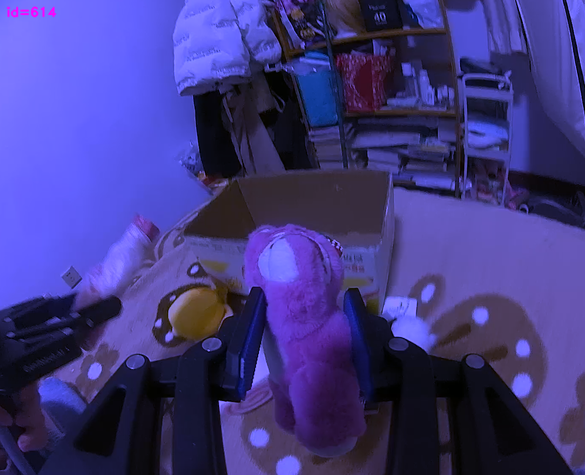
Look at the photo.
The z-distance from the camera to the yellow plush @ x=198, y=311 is 304 millimeters.
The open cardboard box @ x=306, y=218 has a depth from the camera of 412 millimeters.
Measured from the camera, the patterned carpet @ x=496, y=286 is 247 millimeters away.
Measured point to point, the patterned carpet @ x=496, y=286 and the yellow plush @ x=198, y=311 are 376 millimeters apart.
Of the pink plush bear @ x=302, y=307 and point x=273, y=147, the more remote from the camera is point x=273, y=147.
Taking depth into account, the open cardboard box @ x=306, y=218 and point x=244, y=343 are 341 millimeters apart.
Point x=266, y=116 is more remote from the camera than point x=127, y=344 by 833 millimeters.
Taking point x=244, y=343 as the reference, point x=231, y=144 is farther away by 1105 millimeters.
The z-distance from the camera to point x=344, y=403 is 84 millimeters.
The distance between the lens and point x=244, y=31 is 775 millimeters.
